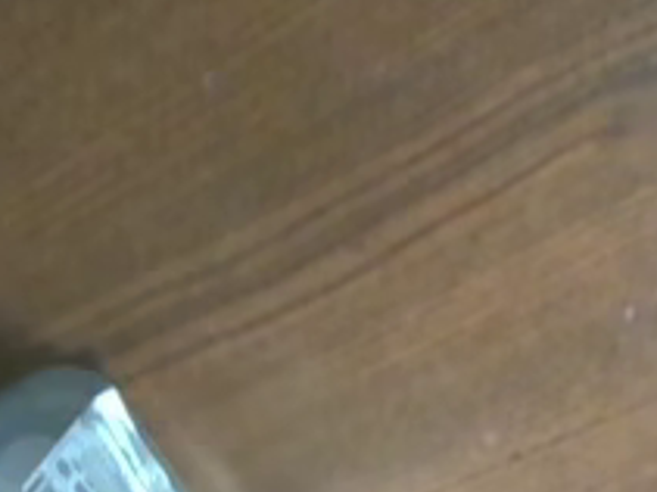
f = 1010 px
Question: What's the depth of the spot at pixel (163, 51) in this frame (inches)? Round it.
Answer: around 11 inches

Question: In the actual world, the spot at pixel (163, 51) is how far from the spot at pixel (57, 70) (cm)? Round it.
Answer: around 3 centimeters

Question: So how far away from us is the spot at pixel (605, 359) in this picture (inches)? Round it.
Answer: around 11 inches

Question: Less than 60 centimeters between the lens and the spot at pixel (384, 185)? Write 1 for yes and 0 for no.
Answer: 1

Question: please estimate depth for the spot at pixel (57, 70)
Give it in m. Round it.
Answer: around 0.28 meters

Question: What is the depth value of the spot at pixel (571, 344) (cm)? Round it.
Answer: around 28 centimeters

